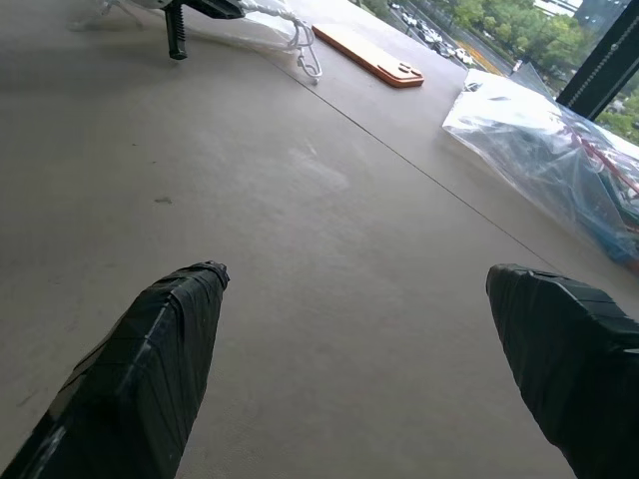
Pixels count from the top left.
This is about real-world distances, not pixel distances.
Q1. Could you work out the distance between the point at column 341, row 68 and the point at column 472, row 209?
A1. about 26 cm

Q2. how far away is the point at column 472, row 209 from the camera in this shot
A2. about 37 cm

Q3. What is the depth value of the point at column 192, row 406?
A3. about 8 cm

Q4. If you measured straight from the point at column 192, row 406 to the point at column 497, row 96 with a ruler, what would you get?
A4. about 53 cm

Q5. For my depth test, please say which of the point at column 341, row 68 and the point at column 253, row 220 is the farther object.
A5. the point at column 341, row 68

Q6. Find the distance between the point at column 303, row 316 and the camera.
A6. about 20 cm

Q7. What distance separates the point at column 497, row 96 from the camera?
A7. about 49 cm

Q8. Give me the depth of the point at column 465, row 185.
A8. about 39 cm

